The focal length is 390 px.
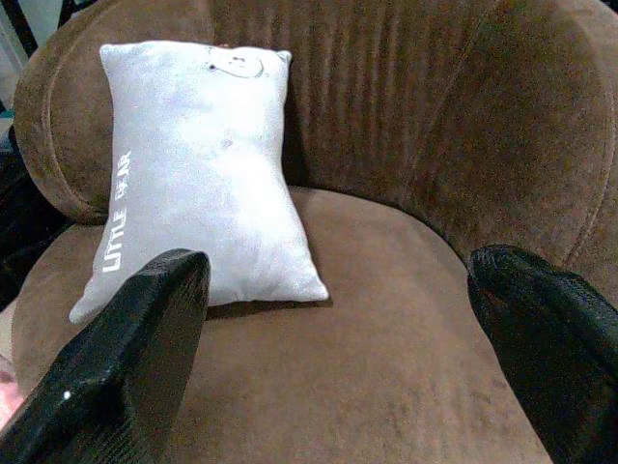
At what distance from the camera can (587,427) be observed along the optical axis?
0.065 metres

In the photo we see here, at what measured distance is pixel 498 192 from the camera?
480 millimetres

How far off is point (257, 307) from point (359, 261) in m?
0.162

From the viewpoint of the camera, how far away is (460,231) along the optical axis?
0.562 meters

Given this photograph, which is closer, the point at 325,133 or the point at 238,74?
the point at 238,74

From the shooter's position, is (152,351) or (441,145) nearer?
(152,351)

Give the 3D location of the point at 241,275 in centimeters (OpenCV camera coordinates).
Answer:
(-7.3, 5.2, 42.8)

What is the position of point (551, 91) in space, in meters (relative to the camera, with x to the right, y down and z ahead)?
(0.268, -0.150, 0.432)

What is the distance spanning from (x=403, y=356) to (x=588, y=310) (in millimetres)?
400

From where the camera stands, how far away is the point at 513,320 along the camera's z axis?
83 millimetres

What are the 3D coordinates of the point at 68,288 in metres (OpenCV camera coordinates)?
(-0.335, 0.085, 0.543)

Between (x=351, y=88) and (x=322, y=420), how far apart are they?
0.479m

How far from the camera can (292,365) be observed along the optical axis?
1.398 ft

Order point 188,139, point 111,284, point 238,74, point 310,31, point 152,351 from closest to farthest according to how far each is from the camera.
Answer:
point 152,351, point 111,284, point 188,139, point 238,74, point 310,31

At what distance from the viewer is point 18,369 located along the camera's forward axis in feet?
1.595

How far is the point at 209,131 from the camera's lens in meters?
0.478

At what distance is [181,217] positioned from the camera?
0.421 metres

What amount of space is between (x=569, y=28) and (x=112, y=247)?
57.1 centimetres

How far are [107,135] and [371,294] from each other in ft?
1.517

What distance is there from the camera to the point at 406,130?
0.609m

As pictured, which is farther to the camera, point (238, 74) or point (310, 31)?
point (310, 31)

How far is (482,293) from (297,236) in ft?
1.253

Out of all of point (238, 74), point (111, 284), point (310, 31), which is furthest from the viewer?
point (310, 31)
